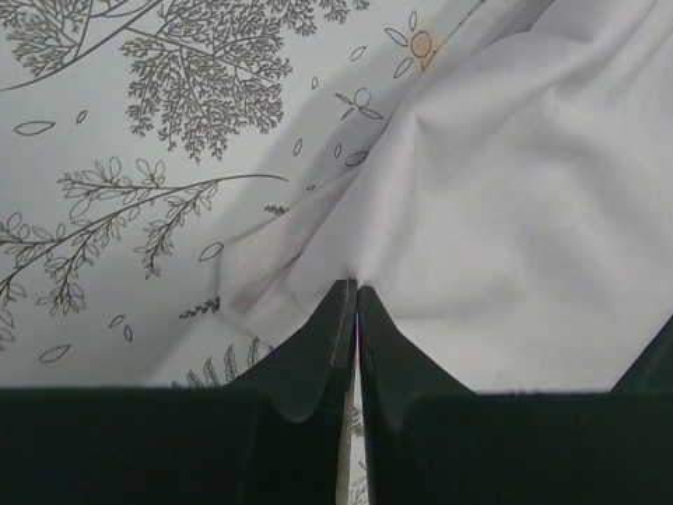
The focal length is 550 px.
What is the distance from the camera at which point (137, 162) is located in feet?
0.51

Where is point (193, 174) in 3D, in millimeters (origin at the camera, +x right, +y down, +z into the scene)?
(-42, -23, 164)

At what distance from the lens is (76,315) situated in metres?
0.16

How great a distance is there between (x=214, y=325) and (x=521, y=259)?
0.402 ft

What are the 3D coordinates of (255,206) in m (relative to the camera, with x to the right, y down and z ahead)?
(-0.026, -0.015, 0.177)

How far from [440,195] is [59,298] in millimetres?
124

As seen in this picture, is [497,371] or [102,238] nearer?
[102,238]

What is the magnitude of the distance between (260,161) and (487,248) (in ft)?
0.31

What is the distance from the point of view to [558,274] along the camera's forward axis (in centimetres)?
22.8

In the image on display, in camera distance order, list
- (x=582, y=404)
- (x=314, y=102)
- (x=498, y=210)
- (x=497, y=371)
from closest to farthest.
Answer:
(x=582, y=404), (x=314, y=102), (x=498, y=210), (x=497, y=371)

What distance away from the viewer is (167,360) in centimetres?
17.5

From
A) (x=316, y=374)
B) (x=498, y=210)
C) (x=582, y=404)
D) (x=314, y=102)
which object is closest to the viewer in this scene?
(x=582, y=404)

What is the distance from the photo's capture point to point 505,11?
0.668ft

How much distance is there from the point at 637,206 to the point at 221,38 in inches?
7.20

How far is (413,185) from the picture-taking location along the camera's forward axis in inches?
7.10

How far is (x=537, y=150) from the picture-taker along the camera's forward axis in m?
0.20

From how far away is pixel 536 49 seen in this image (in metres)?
0.17

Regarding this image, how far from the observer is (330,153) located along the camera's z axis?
18.6cm

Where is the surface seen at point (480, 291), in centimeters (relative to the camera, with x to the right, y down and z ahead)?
(5.6, 1.5, 21.3)

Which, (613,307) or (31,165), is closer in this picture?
(31,165)

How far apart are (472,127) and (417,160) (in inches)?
0.84

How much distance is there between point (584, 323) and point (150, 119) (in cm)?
19.7

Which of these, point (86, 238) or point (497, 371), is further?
point (497, 371)
